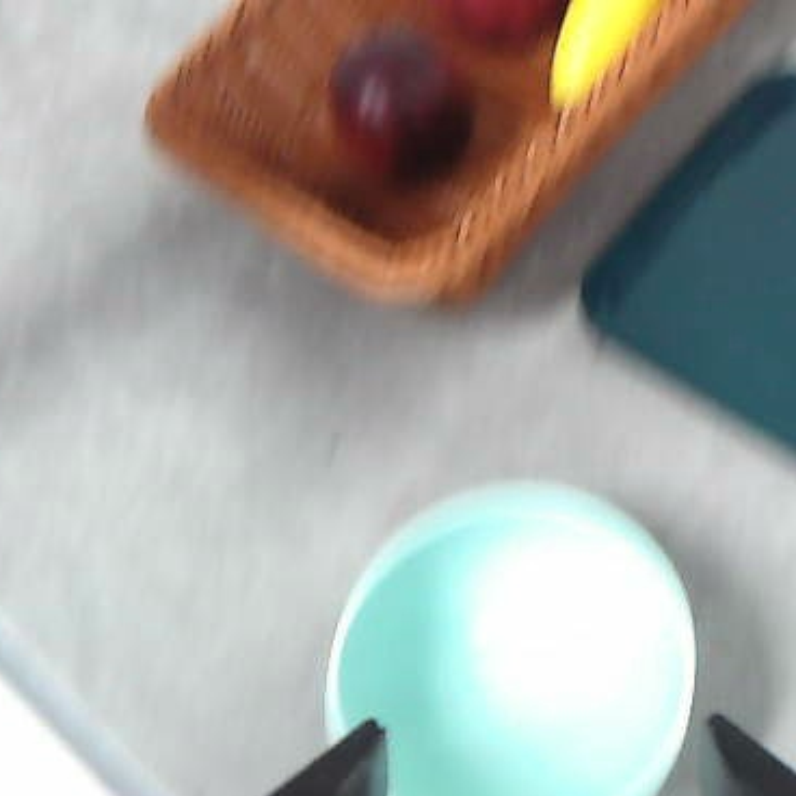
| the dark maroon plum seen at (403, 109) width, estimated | 5.5 centimeters |
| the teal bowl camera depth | 37.2 centimeters |
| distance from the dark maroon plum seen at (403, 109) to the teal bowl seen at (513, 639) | 22.8 centimeters |
